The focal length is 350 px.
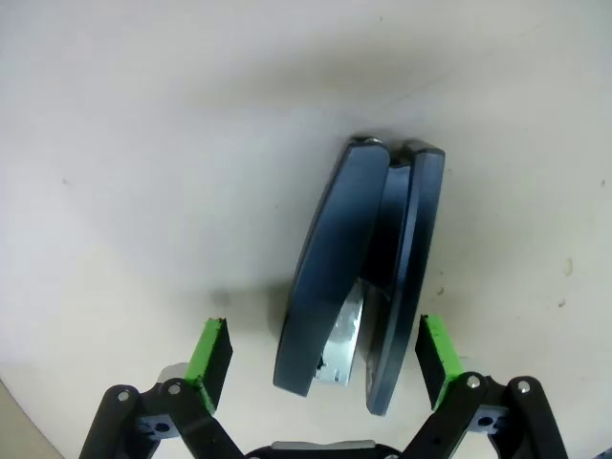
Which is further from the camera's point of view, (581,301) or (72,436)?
(72,436)

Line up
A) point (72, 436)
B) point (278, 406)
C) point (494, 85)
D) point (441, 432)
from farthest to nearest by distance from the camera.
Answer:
point (72, 436)
point (278, 406)
point (494, 85)
point (441, 432)

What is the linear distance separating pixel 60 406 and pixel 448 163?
0.339 meters

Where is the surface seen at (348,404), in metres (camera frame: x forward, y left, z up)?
(0.187, -0.025, -0.100)

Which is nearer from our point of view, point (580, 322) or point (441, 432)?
point (441, 432)

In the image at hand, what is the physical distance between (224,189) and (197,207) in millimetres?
16

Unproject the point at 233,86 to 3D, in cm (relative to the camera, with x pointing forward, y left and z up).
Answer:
(13.2, 3.0, 6.2)

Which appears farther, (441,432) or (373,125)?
(373,125)

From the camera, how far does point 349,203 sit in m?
0.116

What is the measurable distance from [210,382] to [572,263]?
0.608 feet

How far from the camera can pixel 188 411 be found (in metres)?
0.091

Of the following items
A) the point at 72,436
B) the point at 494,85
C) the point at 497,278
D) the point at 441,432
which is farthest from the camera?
the point at 72,436

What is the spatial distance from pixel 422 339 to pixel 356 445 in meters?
0.070

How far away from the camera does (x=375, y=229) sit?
11.9 centimetres

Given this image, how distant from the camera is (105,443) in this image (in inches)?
2.73

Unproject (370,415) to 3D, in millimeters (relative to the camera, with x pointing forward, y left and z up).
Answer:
(189, -39, -110)

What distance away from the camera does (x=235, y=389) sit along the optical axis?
0.188 m

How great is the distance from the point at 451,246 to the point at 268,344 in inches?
4.11

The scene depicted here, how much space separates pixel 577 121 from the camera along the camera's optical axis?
12.4cm

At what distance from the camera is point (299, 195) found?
0.146 meters

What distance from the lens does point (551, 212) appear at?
14.0cm

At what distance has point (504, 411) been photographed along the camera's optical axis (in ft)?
0.277

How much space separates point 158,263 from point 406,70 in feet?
0.477
